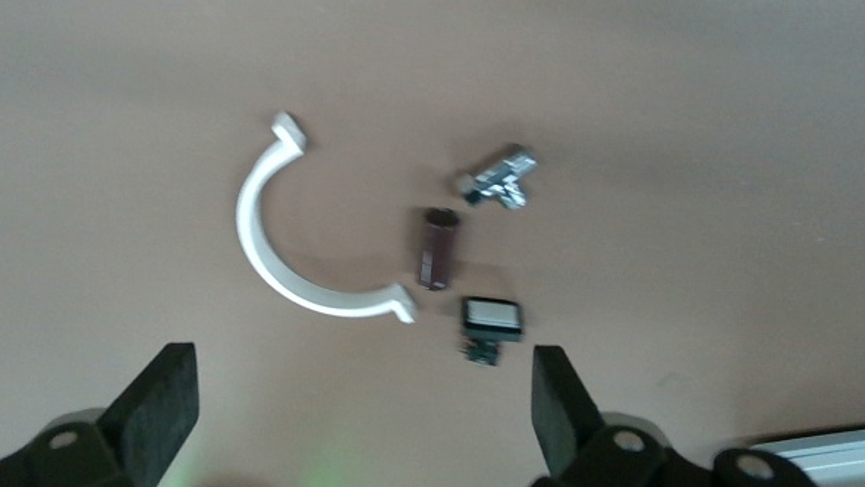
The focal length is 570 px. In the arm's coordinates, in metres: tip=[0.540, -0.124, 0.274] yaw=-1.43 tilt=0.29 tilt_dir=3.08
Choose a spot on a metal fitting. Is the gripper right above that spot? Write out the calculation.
Metal fitting: pixel (503, 176)
Going straight down, the gripper lands at: (408, 108)
Gap right in the image ≈ 0.071 m
Gap up in the image ≈ -0.047 m
Image right, in the arm's axes = (cos(yaw), sin(yaw)) = (cos(-1.43), sin(-1.43)) = (0.140, -0.990)
Image up, in the arm's axes = (-sin(yaw), cos(yaw)) = (0.990, 0.140)
Move = gap right × image right + gap up × image up = 0.071 × (0.140, -0.990) + (-0.047) × (0.990, 0.140) = (-0.037, -0.077) m
Target = tip + move = (0.540, -0.124) + (-0.037, -0.077) = (0.503, -0.201) m
Length of the move = √((-0.037)² + (-0.077)²) = 0.085 m
Lined up (within 0.02 m)? 0.085 ≥ 0.02, so no
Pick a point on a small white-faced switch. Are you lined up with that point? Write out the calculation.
Small white-faced switch: pixel (490, 326)
Going straight down, the gripper lands at: (408, 108)
Gap right in the image ≈ 0.067 m
Gap up in the image ≈ -0.178 m
Image right, in the arm's axes = (cos(yaw), sin(yaw)) = (cos(-1.43), sin(-1.43)) = (0.140, -0.990)
Image up, in the arm's axes = (-sin(yaw), cos(yaw)) = (0.990, 0.140)
Move = gap right × image right + gap up × image up = 0.067 × (0.140, -0.990) + (-0.178) × (0.990, 0.140) = (-0.167, -0.091) m
Target = tip + move = (0.540, -0.124) + (-0.167, -0.091) = (0.373, -0.215) m
Length of the move = √((-0.167)² + (-0.091)²) = 0.190 m
Lined up (within 0.02 m)? 0.190 ≥ 0.02, so no
